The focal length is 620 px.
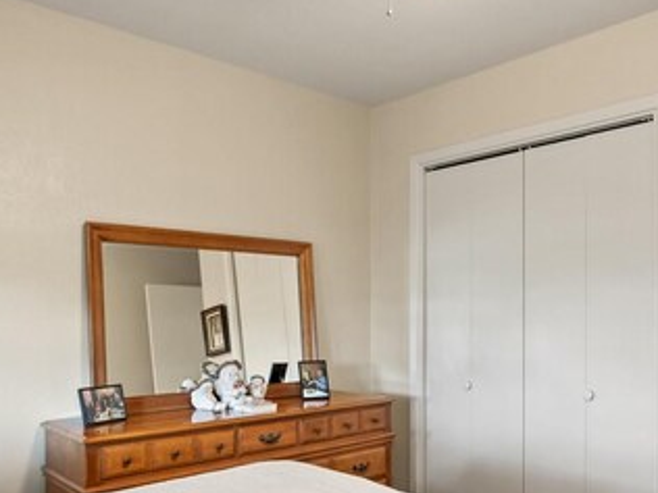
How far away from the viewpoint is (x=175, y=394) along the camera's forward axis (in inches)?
114

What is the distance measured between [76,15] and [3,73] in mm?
421

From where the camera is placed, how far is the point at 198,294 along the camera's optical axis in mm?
3088

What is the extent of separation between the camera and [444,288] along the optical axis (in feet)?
11.4

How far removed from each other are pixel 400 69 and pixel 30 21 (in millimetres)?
1720

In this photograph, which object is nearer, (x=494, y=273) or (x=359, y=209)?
(x=494, y=273)

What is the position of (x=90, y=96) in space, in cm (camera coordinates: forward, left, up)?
(289, 104, 64)

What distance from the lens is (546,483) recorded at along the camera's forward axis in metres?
2.85

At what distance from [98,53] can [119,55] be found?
0.09 m

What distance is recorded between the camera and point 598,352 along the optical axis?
8.88 ft

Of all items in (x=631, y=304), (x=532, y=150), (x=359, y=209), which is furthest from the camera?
(x=359, y=209)

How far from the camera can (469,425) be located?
10.7 ft

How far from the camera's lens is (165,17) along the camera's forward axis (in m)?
2.87

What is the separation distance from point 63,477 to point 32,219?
1.06 m

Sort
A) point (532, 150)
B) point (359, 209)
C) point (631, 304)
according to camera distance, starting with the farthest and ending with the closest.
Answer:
point (359, 209), point (532, 150), point (631, 304)

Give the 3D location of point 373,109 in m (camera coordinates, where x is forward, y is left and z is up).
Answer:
(4.00, -0.29, 0.84)

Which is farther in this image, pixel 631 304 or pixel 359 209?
pixel 359 209

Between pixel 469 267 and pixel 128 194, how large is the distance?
5.79ft

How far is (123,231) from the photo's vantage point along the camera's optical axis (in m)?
2.89

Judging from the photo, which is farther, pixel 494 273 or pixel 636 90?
pixel 494 273

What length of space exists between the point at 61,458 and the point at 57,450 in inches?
2.2

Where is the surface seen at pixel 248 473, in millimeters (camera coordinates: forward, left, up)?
(1985, 262, -754)

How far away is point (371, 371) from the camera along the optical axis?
12.4 feet
